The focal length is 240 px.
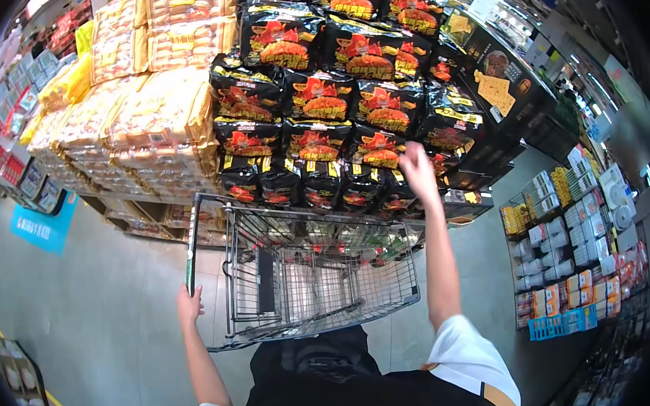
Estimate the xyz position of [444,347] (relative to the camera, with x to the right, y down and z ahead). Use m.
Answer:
(0.199, 0.234, 0.295)

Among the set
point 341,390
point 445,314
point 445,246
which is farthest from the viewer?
point 445,246

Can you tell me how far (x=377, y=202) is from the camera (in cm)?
85.3

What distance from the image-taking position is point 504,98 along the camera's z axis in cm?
50.1

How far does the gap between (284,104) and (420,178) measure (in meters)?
0.394

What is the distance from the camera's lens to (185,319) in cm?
45.7

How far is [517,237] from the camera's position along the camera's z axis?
1.870 m

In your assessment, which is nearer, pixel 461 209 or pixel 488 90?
pixel 488 90

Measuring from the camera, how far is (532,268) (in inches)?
64.41

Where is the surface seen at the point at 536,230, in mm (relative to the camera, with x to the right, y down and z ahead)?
(2114, 264, 1616)

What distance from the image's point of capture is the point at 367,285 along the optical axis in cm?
117.6

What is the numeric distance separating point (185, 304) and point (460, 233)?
222.5 centimetres

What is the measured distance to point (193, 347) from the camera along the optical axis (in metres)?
0.400

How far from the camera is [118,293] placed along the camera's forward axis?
106.6cm

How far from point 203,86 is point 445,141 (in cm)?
70.9

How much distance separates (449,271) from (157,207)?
1.274m

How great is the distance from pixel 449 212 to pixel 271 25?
923mm

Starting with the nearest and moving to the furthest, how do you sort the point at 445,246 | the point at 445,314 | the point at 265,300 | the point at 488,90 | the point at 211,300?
the point at 445,314 < the point at 445,246 < the point at 488,90 < the point at 265,300 < the point at 211,300

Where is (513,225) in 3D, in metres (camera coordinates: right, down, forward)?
(2.072, 0.242, 1.963)

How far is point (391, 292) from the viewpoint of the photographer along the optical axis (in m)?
1.027

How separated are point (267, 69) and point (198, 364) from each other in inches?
28.27

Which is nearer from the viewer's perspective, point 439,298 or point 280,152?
point 439,298

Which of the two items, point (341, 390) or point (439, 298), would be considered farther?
point (439, 298)
